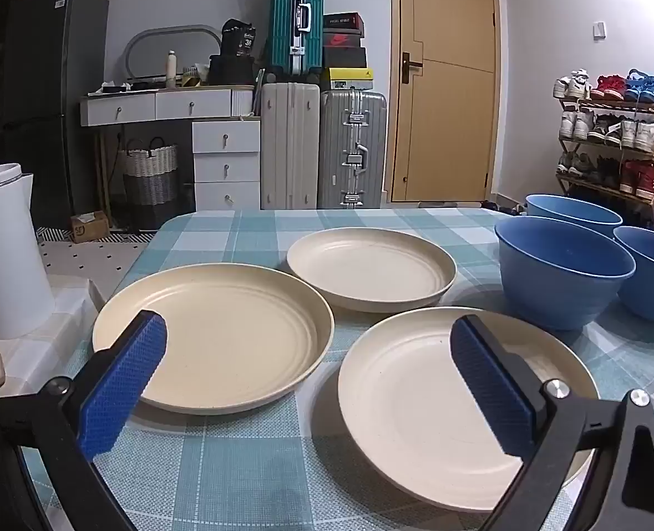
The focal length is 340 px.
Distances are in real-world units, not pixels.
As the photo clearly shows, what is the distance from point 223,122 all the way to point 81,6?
1459 millimetres

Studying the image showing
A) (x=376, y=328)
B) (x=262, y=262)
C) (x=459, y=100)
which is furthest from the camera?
(x=459, y=100)

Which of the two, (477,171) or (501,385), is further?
(477,171)

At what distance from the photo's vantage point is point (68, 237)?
179.8 cm

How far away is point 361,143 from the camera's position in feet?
6.816

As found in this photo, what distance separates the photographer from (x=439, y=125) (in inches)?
108.56

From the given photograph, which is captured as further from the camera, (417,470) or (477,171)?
(477,171)

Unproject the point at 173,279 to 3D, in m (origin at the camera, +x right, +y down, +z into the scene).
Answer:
(-0.186, 0.021, 0.386)

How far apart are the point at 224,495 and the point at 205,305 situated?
9.09 inches

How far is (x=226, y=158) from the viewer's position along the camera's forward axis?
1.984 meters

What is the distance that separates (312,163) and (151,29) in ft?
5.526

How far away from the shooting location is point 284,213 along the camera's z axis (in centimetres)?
73.9

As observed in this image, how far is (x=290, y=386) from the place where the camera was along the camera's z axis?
9.66 inches

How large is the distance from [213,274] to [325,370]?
0.630 feet

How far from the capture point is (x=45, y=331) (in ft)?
1.373

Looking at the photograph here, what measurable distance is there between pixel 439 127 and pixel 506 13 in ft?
5.029

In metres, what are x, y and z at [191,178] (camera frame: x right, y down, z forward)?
(-0.944, -0.593, 2.183)

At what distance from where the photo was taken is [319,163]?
6.941 feet

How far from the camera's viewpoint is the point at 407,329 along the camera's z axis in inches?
12.68

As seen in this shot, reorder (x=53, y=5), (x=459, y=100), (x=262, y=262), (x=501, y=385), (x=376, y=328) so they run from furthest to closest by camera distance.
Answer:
(x=459, y=100) > (x=53, y=5) > (x=262, y=262) > (x=376, y=328) > (x=501, y=385)

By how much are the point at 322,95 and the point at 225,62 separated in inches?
25.92

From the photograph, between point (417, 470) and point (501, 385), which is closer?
point (501, 385)

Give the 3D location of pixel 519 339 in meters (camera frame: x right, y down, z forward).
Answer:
(0.192, 0.080, 0.297)
